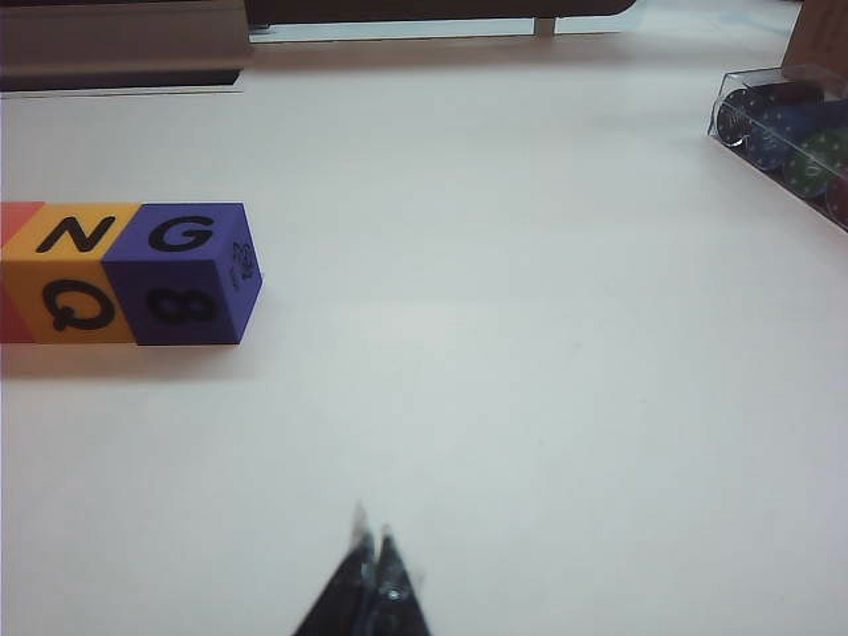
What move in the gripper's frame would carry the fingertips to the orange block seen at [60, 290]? 16.6 cm to the left; 5.4 cm down; 17.8 cm forward
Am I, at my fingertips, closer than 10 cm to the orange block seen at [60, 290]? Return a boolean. false
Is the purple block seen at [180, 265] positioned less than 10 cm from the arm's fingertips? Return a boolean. false
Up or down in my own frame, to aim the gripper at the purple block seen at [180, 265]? down
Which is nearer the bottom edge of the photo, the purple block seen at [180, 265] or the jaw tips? the jaw tips
